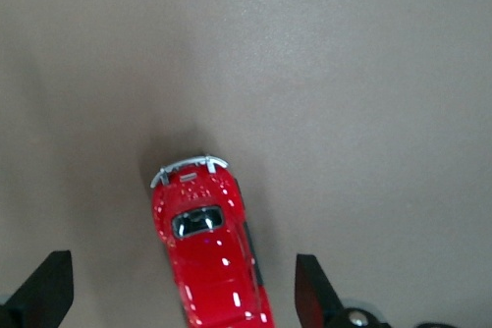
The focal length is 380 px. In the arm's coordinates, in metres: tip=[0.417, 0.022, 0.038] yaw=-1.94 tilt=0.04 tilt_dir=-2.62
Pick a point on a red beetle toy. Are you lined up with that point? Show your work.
Red beetle toy: pixel (210, 266)
Spot straight below the gripper: (188, 251)
Offset right in the picture ≈ 0.010 m
Offset up in the picture ≈ -0.008 m
Picture right, in the arm's axes = (cos(yaw), sin(yaw)) = (cos(-1.94), sin(-1.94)) = (-0.361, -0.933)
Picture up, in the arm's axes = (-sin(yaw), cos(yaw)) = (0.933, -0.361)
Move = offset right · picture right + offset up · picture up = 0.010 · (-0.361, -0.933) + (-0.008) · (0.933, -0.361) = (-0.011, -0.006) m
Goal = tip + move = (0.417, 0.022) + (-0.011, -0.006) = (0.406, 0.016) m
Length of the move = √((-0.011)² + (-0.006)²) = 0.013 m
Lined up (within 0.02 m)? 0.013 < 0.02, so yes
